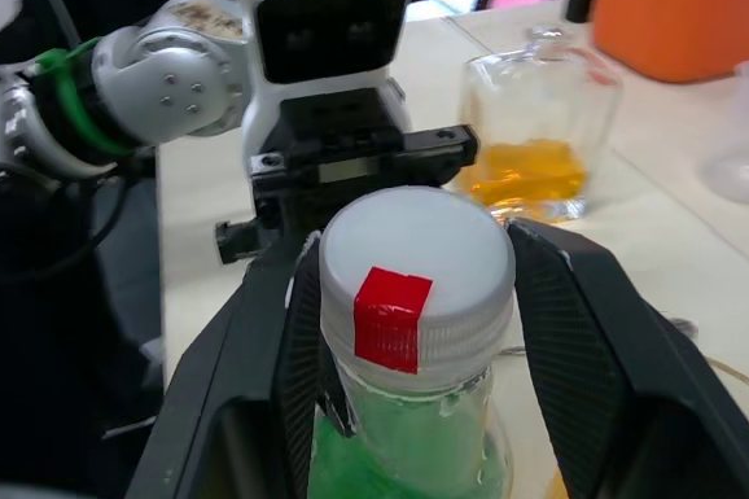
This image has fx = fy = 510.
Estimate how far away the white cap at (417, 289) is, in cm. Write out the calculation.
True size ≈ 3.2 cm
Endpoints: (322, 289), (512, 289)
Size in pixels = 512 - 322 = 190 px
Depth = focal length * true size / size in pixels = 510 * 3.2 / 190 = 8.6 cm
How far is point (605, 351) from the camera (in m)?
0.061
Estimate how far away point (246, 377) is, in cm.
6.0
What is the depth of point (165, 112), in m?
0.235
